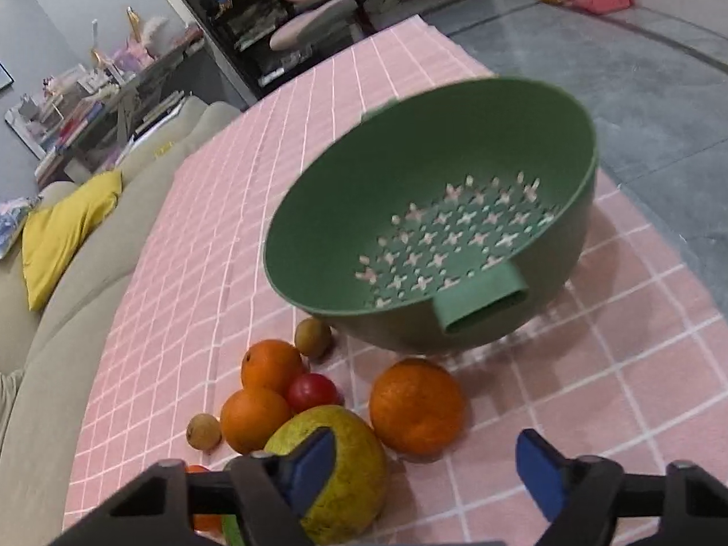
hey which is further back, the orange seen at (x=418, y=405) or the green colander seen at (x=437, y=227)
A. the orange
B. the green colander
B
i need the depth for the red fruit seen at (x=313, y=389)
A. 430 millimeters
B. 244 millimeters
B
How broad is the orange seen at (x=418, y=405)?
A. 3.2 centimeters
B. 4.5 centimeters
B
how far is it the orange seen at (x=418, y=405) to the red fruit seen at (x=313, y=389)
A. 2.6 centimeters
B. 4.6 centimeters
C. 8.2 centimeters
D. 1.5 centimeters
C
